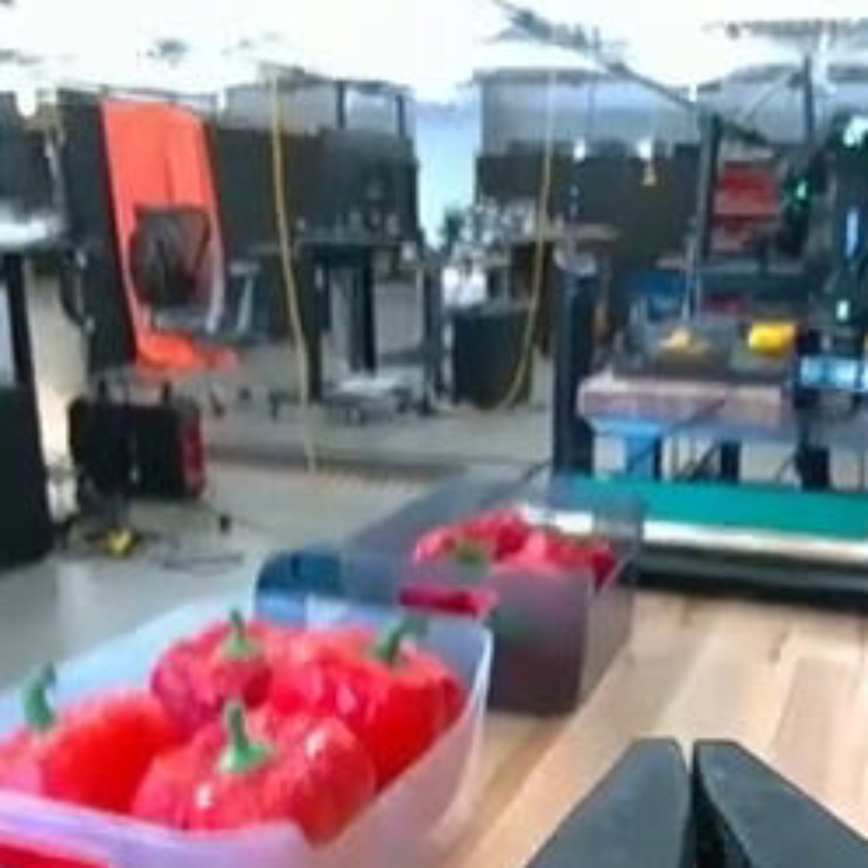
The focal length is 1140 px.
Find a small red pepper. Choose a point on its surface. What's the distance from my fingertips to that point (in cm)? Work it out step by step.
Where the fingertips would meet: at (696, 799), depth ≈ 11.0 cm
Small red pepper: at (278, 768), depth ≈ 34.9 cm
Forward = object depth − fingertip depth = 34.9 − 11.0 = 23.9 cm
Right of the fingertips ≈ -10.7 cm
Down from the fingertips ≈ 3.2 cm
Total distance = √(forward² + right² + down²) = √(23.9² + (-10.7)² + 3.2²) = 26.4 cm
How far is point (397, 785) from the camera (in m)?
0.40
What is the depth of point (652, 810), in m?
0.09
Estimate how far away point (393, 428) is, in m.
5.15
